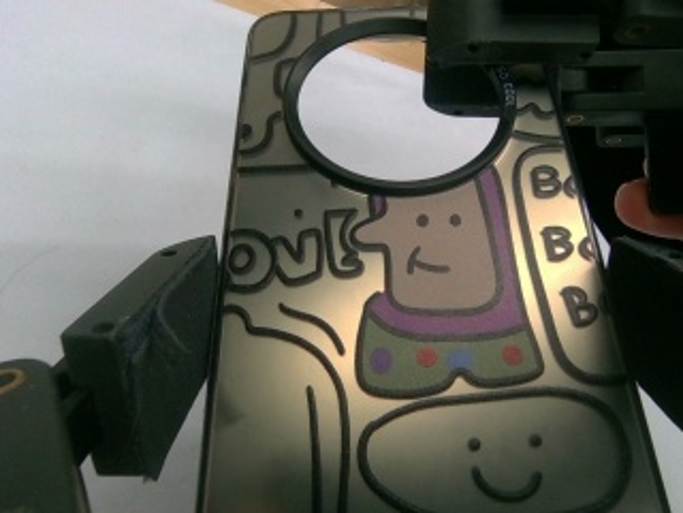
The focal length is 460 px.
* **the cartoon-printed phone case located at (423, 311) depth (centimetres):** 8.6
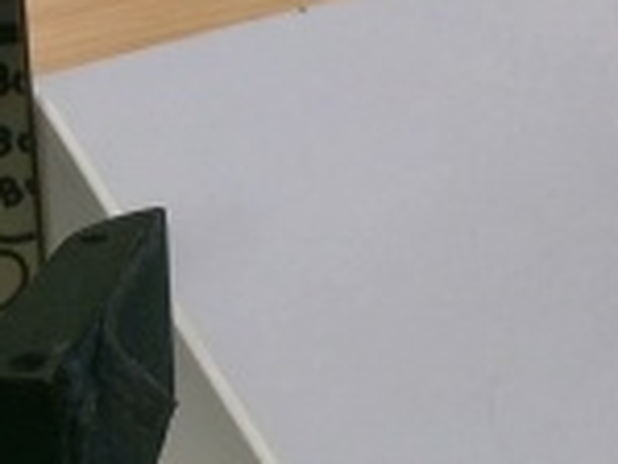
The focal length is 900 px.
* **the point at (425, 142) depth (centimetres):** 38.5
